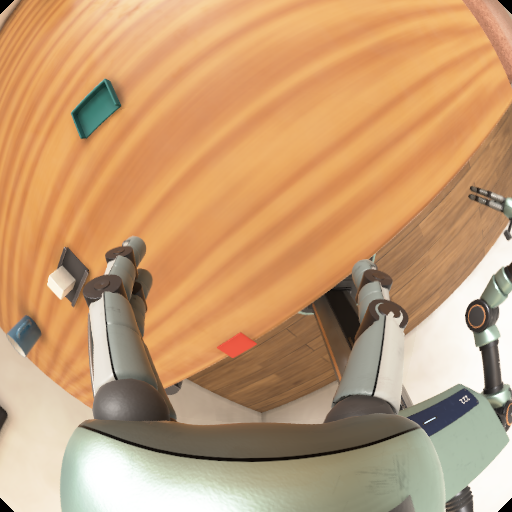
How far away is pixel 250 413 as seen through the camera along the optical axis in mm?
1985

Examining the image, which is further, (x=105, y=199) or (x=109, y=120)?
(x=105, y=199)

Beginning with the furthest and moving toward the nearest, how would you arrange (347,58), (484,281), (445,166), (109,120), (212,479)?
(484,281) > (445,166) > (109,120) > (347,58) > (212,479)

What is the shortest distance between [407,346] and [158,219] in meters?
2.186

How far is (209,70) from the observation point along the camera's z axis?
0.172 m

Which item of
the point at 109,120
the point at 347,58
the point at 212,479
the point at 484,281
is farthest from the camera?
the point at 484,281

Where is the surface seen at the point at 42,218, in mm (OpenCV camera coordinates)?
(-372, -65, 231)

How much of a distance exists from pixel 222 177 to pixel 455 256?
2.036 meters

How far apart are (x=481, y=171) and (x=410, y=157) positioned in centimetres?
189.1

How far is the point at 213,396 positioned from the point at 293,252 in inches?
85.68

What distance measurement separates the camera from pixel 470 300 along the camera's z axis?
3.994ft

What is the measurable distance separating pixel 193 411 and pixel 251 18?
2260 millimetres

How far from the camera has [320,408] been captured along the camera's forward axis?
168.8 centimetres

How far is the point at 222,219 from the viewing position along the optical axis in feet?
0.820

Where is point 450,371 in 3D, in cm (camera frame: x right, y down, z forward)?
(157.5, 93.6, 101.4)

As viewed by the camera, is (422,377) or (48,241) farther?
(422,377)

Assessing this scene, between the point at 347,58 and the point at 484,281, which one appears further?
the point at 484,281

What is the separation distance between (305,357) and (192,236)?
1.697 meters

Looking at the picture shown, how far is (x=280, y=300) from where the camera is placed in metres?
0.302

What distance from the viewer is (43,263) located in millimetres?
268

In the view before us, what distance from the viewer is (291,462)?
20 mm

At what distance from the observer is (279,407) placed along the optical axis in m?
2.019

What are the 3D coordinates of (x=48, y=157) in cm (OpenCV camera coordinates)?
(-32.5, -15.4, 19.1)
